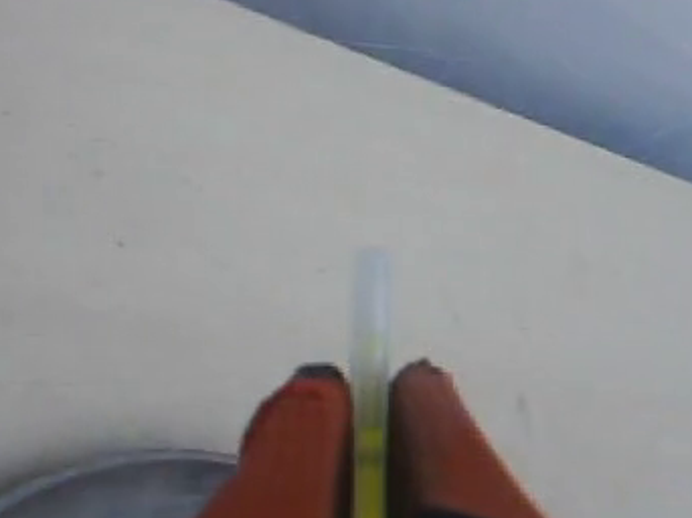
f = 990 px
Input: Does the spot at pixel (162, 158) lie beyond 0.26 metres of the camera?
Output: Yep
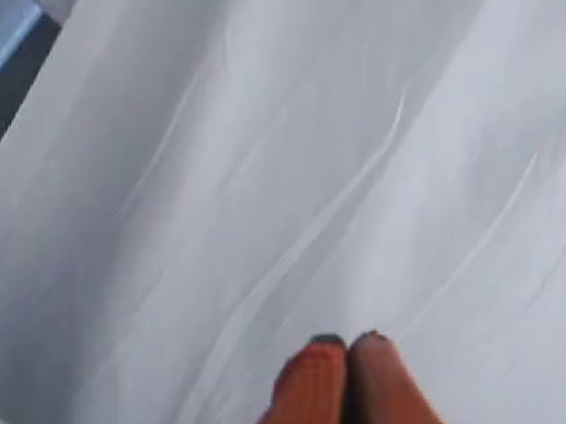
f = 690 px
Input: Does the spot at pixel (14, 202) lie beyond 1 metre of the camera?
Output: Nope
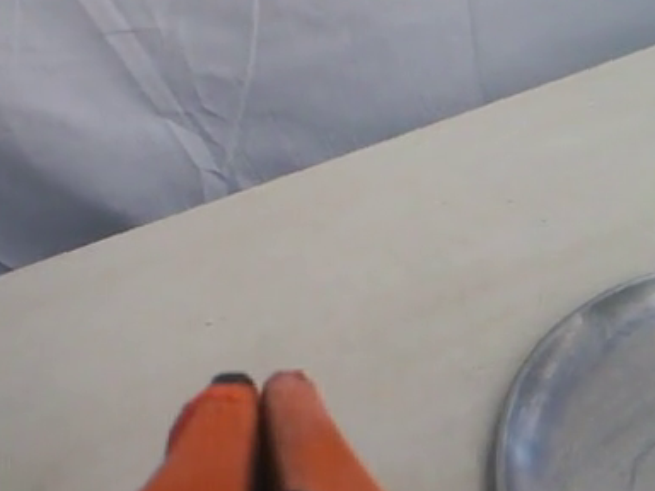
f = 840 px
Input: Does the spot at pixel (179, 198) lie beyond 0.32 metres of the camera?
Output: Yep
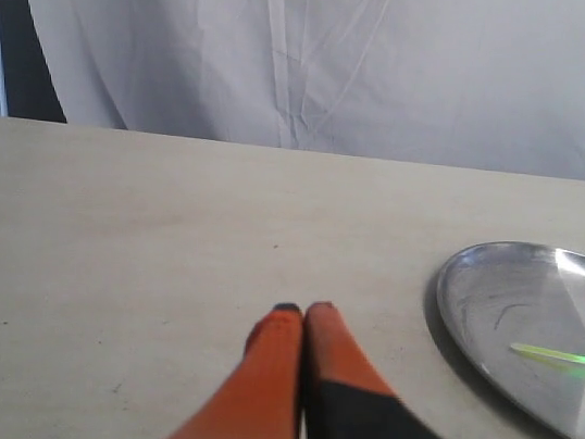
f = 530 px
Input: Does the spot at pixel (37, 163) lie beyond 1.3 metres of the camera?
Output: Nope
